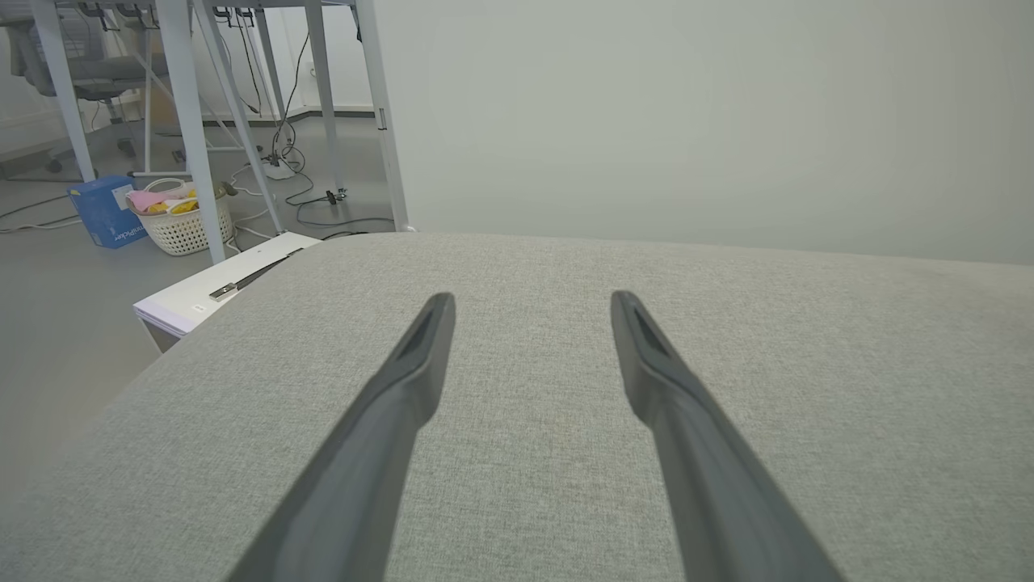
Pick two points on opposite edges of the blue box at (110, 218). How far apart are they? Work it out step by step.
Real span ≈ 23.0 cm
Edge pixels: (98, 178), (120, 246)
Apparent span = √((120 - 98)² + (246 - 178)²) = 71 px
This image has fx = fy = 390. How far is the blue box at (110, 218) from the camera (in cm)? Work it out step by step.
Distance = focal length · real span / apparent span = 390 · 23.0 / 71 = 126.3 cm
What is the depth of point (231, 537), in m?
0.185
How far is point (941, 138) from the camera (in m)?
0.525
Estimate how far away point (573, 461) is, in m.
0.216
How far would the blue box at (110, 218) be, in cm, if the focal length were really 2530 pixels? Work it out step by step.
Distance = focal length · real span / apparent span = 2530 · 23.0 / 71 = 819.6 cm
